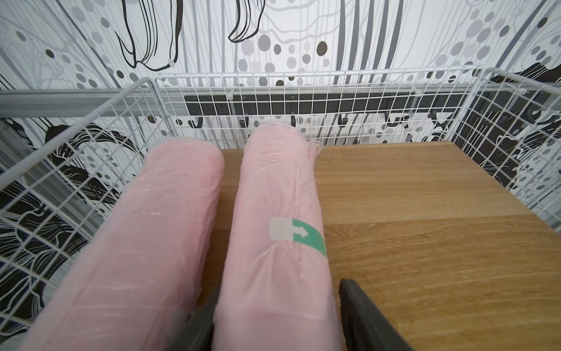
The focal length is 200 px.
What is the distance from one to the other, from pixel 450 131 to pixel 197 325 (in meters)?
0.42

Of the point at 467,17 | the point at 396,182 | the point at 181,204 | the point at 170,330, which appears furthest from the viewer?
the point at 467,17

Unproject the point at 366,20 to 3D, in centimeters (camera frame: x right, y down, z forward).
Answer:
(10.7, -19.0, 25.7)

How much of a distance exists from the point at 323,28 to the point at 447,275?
28.3 cm

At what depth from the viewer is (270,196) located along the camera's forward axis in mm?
98

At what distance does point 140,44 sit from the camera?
0.27 metres

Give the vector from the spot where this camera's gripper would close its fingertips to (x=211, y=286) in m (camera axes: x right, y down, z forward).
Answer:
(-0.043, 0.009, 0.020)

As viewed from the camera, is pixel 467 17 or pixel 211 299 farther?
pixel 467 17

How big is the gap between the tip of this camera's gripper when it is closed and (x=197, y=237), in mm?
48

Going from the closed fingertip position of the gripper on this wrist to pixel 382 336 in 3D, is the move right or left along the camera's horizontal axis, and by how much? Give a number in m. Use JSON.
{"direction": "right", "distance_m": 0.030}

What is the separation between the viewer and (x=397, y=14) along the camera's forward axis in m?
0.25

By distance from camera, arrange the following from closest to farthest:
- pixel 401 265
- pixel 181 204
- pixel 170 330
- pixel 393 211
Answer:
1. pixel 170 330
2. pixel 181 204
3. pixel 401 265
4. pixel 393 211

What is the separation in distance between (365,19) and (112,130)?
0.44 meters

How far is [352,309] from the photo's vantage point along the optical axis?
80 mm

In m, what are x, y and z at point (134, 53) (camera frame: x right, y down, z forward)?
(-0.210, -0.162, 0.278)

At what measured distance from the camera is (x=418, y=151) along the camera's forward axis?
0.20 meters

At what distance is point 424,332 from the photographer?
0.316 feet

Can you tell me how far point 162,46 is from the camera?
0.27m

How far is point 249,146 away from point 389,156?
0.15m

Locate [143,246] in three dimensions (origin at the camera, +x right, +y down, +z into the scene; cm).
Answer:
(-5.7, 2.7, 8.0)

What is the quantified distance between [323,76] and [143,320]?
1.050 ft

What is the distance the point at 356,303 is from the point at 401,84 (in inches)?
13.03

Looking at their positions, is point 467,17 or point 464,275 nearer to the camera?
point 464,275

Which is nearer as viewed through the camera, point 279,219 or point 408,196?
point 279,219

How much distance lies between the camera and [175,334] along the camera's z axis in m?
0.07

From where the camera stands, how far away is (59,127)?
0.35m

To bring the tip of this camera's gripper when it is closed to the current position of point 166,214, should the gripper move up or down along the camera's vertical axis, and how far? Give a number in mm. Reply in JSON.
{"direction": "up", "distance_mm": 34}
